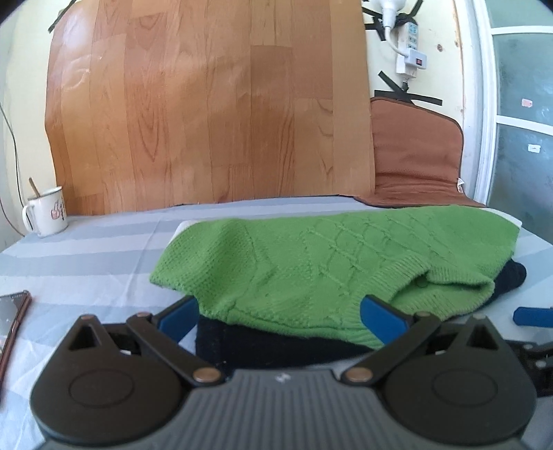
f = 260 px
From the camera, how far is the point at x=366, y=27? Answer in a sentence. The camera sees the point at x=366, y=27 at a depth of 0.437m.
Depth to the point at x=376, y=234, please. Answer in a sentence. Along the camera's viewing axis, the point at x=376, y=234 is 0.245m out.
Quick one: the point at x=171, y=204 nearer the lens than the point at x=413, y=264? Answer yes or no. no
Do you think the point at x=295, y=221 or the point at x=180, y=81 is closer to the camera? Answer in a sentence. Measured from the camera, the closer of the point at x=295, y=221 and the point at x=180, y=81 is the point at x=295, y=221.
distance from camera to the point at x=144, y=63? Answer in a sentence. The picture puts the point at x=144, y=63 at a depth of 0.376m.
The point at x=144, y=63 from the point at x=366, y=27, distance? Answer in a sentence. The distance of the point at x=144, y=63 from the point at x=366, y=27 is about 0.507m.
